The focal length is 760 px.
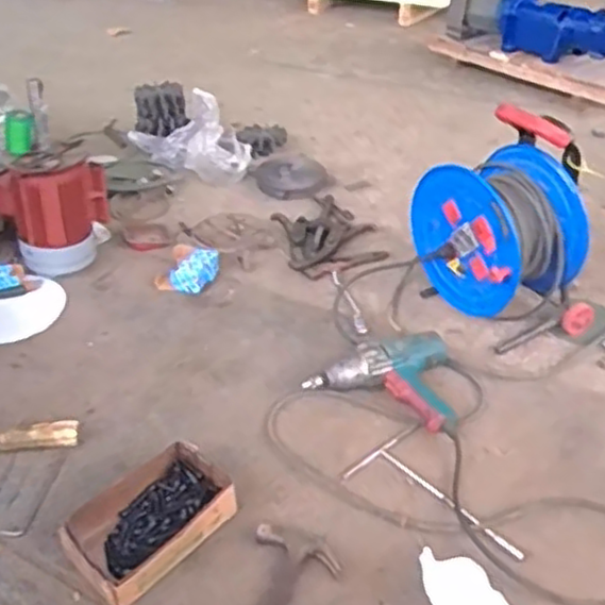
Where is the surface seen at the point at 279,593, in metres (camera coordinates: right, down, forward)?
(-0.033, 0.395, 1.065)

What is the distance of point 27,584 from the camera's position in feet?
3.545

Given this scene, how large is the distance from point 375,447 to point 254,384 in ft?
0.859

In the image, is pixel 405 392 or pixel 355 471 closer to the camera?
pixel 355 471

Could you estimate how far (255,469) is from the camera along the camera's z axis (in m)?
1.261

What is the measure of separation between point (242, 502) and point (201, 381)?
283 mm

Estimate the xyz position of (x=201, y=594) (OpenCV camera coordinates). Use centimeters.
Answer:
(-13.9, 40.0, 106.7)

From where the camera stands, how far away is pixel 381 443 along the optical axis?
4.285ft

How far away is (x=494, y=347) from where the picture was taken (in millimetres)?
1527

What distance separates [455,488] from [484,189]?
531mm

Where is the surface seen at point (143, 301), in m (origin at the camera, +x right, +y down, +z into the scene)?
(-0.339, -0.002, 1.611)

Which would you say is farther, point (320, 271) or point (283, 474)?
point (320, 271)

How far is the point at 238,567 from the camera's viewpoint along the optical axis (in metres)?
1.100

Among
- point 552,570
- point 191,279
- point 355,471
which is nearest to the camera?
point 552,570

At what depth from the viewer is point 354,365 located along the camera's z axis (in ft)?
4.588

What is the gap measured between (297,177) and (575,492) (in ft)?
3.431

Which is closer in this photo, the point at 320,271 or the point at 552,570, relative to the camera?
the point at 552,570

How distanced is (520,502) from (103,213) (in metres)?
1.127

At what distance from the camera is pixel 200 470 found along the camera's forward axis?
47.19 inches

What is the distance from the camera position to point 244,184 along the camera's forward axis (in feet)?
6.605

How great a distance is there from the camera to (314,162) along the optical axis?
2.127 m

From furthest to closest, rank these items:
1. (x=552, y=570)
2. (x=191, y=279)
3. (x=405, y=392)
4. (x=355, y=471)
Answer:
(x=191, y=279)
(x=405, y=392)
(x=355, y=471)
(x=552, y=570)

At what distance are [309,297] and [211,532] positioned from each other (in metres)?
0.650
